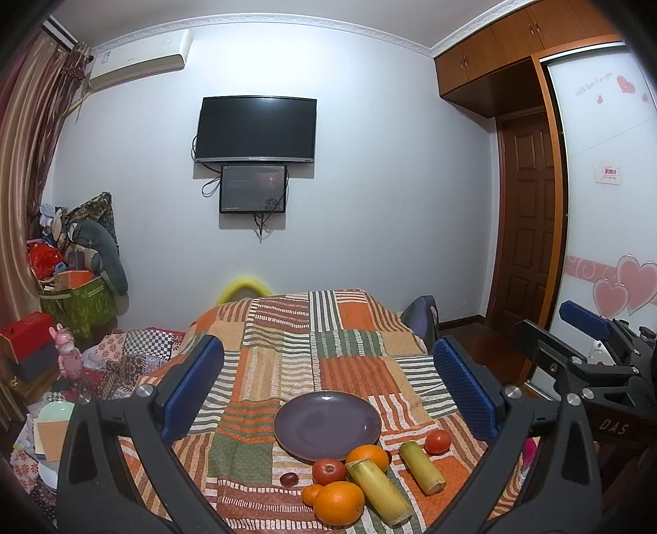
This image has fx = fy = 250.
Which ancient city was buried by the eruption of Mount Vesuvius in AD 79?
Pompeii was buried by the eruption, along with nearby towns such as Herculaneum.
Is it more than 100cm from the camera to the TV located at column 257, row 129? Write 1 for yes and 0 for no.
1
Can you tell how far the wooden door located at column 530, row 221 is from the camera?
157cm
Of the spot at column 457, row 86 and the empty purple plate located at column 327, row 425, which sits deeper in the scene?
the spot at column 457, row 86
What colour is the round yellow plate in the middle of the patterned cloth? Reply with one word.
Purple
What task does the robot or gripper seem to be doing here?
It seems to be getting ready to pick up the fruit and vegetables, perhaps to put them on the plate.
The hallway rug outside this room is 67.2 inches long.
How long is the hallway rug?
67.2 inches
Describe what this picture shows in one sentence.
A gripper's blue-padded jaws reach over a patchwork cloth holding a plate and some produce, in a room with a wall-mounted screen, an air conditioner and a wooden door.
